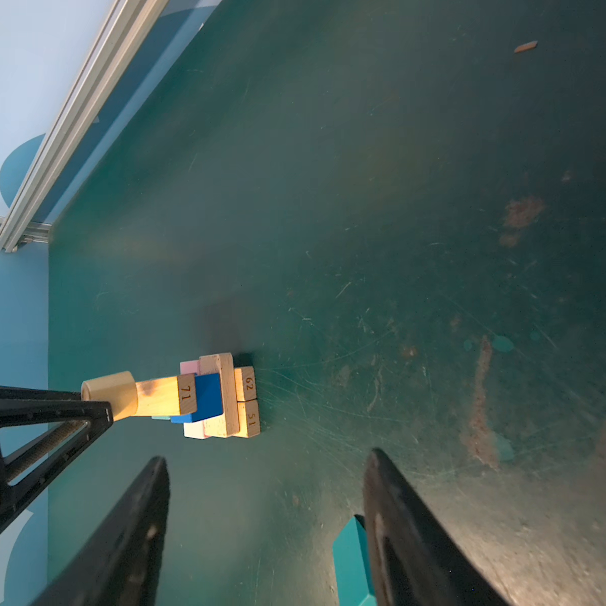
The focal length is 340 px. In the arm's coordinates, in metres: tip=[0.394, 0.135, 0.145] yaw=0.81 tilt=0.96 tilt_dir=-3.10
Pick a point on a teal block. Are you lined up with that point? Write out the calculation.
Teal block: at (352, 569)
Spot straight below the gripper: (427, 401)
Gap right in the picture ≈ -0.042 m
Gap up in the picture ≈ -0.090 m
Picture right, in the arm's axes = (cos(yaw), sin(yaw)) = (cos(0.81), sin(0.81)) = (0.689, 0.724)
Picture up, in the arm's axes = (-sin(yaw), cos(yaw)) = (-0.724, 0.689)
Move = gap right × picture right + gap up × picture up = -0.042 × (0.689, 0.724) + (-0.090) × (-0.724, 0.689) = (0.036, -0.092) m
Target = tip + move = (0.394, 0.135) + (0.036, -0.092) = (0.430, 0.043) m
Distance to move = √(0.036² + (-0.092)²) = 0.099 m
Lined up (within 0.02 m)? 0.099 ≥ 0.02, so no
